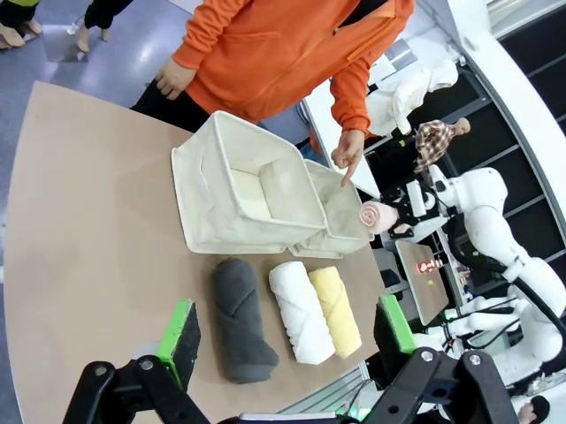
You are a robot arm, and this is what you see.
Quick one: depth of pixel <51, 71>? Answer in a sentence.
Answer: It's 1.370 m away.
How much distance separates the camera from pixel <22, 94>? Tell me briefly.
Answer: Around 1.179 m.
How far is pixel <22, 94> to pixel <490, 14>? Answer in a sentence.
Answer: I'd say 5.110 m.
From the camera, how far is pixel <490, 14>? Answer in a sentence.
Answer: It's 3.091 m away.
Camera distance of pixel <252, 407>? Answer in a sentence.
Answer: That's 0.483 m.
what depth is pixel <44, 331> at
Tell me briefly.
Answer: Depth: 0.294 m.
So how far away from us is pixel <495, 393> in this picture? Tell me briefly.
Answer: 0.076 m from the camera.
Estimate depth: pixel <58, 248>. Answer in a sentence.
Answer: I'd estimate 0.355 m.
